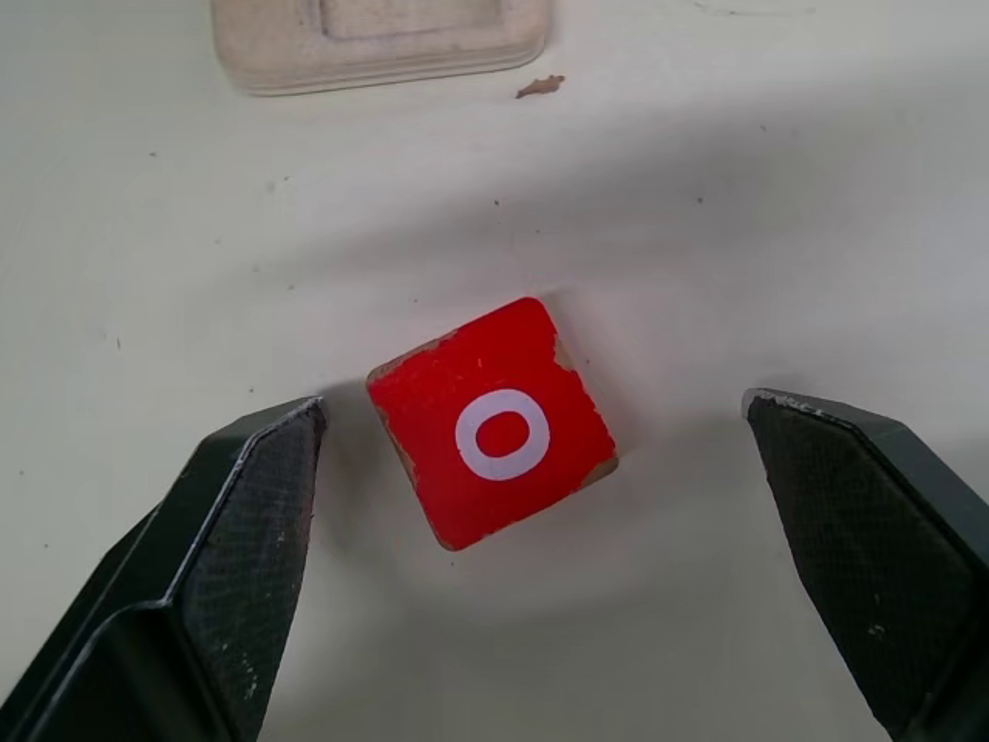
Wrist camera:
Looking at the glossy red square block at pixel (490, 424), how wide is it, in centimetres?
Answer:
3.1 cm.
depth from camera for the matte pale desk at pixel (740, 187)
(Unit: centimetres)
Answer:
11.6 cm.
